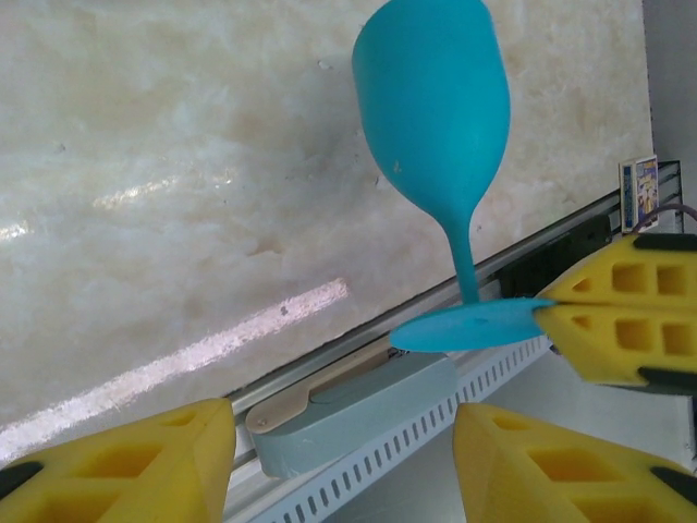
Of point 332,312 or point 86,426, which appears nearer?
point 86,426

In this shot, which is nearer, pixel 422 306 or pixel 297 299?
pixel 297 299

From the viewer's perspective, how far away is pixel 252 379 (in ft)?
0.98

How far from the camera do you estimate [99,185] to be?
24.1 cm

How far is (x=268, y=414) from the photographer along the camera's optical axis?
286 mm

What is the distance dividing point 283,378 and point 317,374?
0.03m

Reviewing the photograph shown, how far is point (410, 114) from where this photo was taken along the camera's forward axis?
7.84 inches

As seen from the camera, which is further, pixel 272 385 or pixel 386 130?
pixel 272 385

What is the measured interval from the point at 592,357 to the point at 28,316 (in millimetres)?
268

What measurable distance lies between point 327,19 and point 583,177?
0.35 m

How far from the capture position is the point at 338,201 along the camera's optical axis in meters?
0.32

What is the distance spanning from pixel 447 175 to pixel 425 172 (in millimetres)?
10

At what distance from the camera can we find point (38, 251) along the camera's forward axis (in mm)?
228

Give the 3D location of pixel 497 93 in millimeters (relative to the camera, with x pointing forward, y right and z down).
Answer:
(197, 72, -80)

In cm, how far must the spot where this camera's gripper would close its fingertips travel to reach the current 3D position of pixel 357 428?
20.4

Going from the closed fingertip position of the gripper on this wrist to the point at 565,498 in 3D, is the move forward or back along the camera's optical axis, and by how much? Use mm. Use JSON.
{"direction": "back", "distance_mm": 38}

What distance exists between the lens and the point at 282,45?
11.43 inches

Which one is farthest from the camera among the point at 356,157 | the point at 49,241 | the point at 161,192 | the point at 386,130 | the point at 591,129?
the point at 591,129

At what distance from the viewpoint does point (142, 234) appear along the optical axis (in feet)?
0.83

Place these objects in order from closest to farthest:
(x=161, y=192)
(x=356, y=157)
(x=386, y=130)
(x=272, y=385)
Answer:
(x=386, y=130) → (x=161, y=192) → (x=272, y=385) → (x=356, y=157)

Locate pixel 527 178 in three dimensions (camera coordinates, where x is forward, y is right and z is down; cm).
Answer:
(43.9, 19.2, -8.9)

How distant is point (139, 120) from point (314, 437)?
0.720 ft

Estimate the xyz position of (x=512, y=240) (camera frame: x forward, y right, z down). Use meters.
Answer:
(0.434, 0.174, -0.025)

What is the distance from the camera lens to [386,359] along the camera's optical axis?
0.35 meters

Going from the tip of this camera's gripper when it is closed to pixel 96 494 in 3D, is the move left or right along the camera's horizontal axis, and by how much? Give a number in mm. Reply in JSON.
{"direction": "left", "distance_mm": 34}

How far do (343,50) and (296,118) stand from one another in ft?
0.22

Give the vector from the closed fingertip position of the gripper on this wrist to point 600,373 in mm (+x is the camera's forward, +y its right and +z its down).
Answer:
(54, 89, 3)
